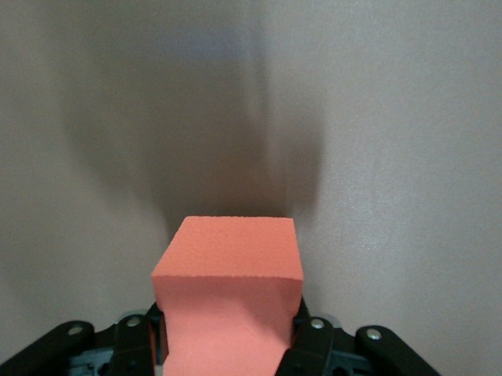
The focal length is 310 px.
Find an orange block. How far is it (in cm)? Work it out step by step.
Location: (227, 277)
Opposite edges: (155, 296), (300, 296)
Size in pixels = 300 - 155 = 145 px
True size ≈ 5.6 cm
Depth = focal length × true size / size in pixels = 310 × 5.6 / 145 = 12.0 cm
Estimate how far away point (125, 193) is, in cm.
18.4
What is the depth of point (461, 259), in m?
0.175
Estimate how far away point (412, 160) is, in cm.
16.1
